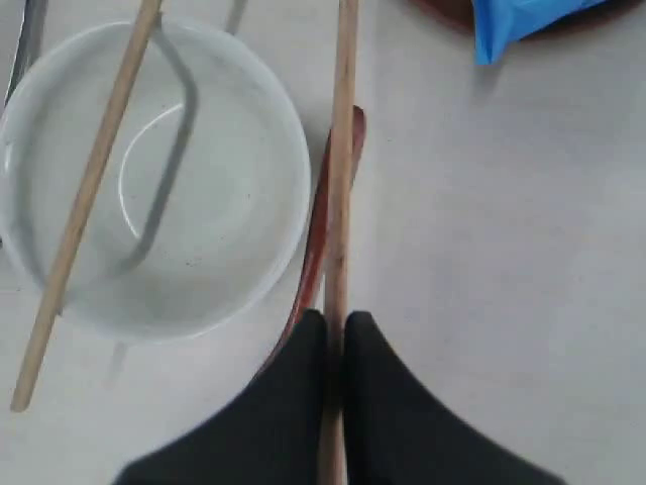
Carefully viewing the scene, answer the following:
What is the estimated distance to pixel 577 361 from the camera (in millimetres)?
236

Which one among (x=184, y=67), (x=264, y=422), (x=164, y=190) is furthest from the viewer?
(x=164, y=190)

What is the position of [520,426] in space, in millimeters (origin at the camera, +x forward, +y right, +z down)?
(240, 95, 97)

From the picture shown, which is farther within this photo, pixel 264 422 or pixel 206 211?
pixel 206 211

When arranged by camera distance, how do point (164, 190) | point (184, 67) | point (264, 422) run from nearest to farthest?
point (264, 422) → point (184, 67) → point (164, 190)

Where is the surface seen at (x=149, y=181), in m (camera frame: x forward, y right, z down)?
(0.244, -0.084, -0.020)

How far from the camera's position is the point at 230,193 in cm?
24.3

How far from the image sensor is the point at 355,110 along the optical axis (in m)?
0.238

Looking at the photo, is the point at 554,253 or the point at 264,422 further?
the point at 554,253

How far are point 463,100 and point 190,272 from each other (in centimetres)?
15.6

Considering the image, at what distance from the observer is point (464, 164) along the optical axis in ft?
0.778

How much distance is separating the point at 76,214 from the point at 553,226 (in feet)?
0.721

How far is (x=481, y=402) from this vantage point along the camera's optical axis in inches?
9.48

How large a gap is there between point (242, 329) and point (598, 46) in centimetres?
21.5

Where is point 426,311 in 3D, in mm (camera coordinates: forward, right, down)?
(241, 51, 43)

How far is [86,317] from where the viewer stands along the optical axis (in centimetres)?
20.8

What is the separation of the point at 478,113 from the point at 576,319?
0.351ft

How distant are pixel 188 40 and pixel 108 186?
0.087 meters

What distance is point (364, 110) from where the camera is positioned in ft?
0.790

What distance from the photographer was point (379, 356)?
0.093m

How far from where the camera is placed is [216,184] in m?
0.244

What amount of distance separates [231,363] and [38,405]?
0.106m

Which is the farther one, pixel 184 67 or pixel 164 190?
pixel 164 190
